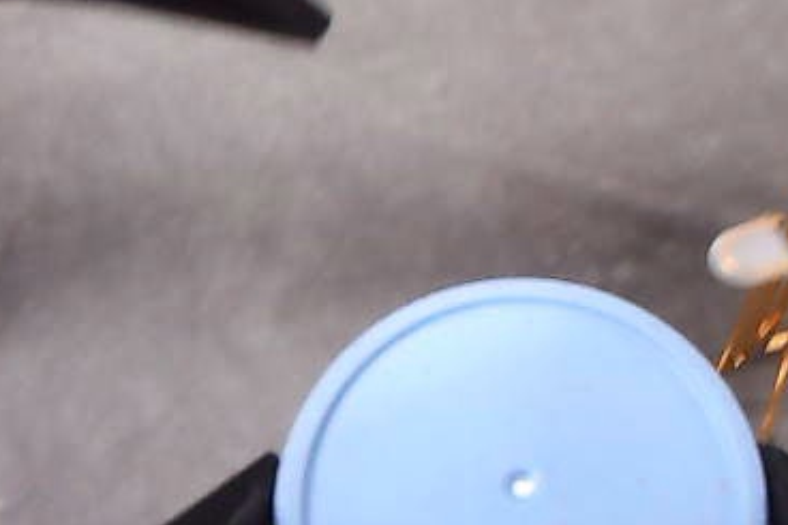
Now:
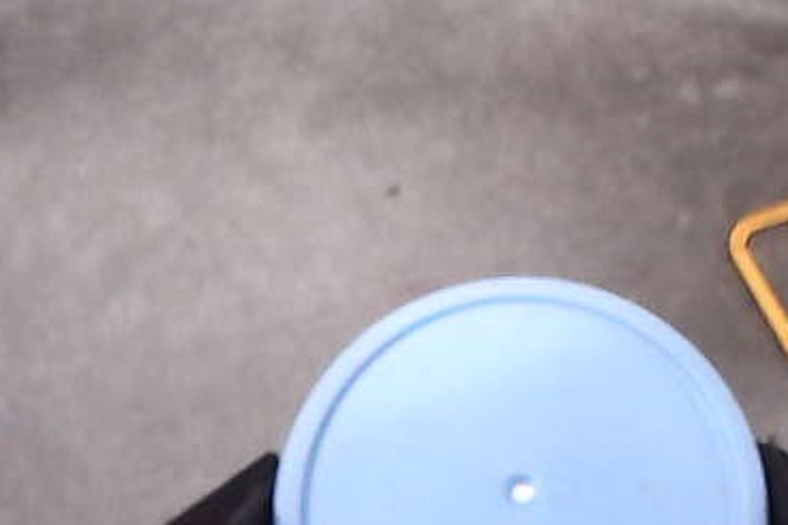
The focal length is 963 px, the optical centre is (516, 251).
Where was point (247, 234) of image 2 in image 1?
[229, 420]
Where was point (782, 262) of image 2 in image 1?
hidden
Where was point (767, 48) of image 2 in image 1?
[655, 233]
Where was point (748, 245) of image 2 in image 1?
hidden
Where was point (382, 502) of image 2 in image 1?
moved
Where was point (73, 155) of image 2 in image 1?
[80, 351]
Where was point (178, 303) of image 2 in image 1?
[174, 484]
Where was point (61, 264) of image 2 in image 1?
[74, 453]
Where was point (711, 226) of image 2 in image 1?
hidden
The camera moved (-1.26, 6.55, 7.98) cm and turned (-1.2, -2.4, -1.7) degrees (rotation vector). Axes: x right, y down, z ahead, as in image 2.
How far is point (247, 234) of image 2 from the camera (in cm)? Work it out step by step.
Match in image 1: (229, 420)
Lens distortion: small
With the camera's turn undone = (229, 420) rotated by (1.2, 2.4, 1.7) degrees = (269, 390)
Shift in y = 390 - 234 = 156 px
Pixels from centre = 390 - 251 = 139 px
Depth = (focal length · move down - pixels from centre · move ahead) / shift = (963 · 6.55 - 139 · 7.98) / 156 = (6307.65 - 1109.22) / 156 = 5198.43 / 156 = 33.3 cm
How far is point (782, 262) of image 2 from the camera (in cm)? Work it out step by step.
Match in image 1: hidden, so can't triangulate
Depth ≈ 33.2 cm
